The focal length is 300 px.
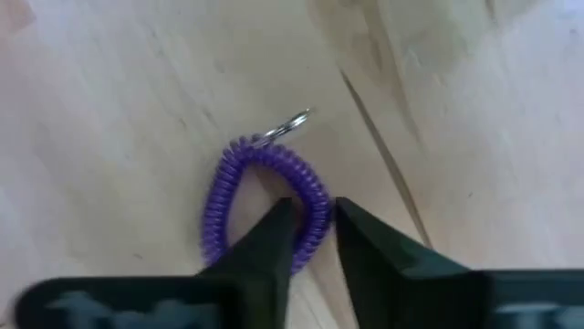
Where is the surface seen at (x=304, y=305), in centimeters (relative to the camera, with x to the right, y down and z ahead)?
(0.5, 5.3, 11.1)

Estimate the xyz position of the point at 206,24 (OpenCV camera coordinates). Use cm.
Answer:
(-2.8, -4.7, 10.0)

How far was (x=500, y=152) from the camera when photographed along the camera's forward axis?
10.3 centimetres

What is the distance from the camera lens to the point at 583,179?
4.04 inches

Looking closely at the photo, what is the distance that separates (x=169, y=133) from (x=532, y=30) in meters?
0.13

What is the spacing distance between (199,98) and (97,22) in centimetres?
4.3

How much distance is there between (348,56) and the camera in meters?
0.10

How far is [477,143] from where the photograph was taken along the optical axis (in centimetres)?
10.3

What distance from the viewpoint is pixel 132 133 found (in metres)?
0.10

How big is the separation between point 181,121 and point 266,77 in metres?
0.03

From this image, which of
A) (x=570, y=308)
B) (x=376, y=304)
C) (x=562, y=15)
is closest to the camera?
(x=570, y=308)

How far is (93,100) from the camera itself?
104mm

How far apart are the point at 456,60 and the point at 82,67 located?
0.423 ft

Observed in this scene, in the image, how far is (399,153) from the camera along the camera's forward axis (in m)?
0.10

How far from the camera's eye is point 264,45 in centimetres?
10.1

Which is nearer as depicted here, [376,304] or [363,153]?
[376,304]
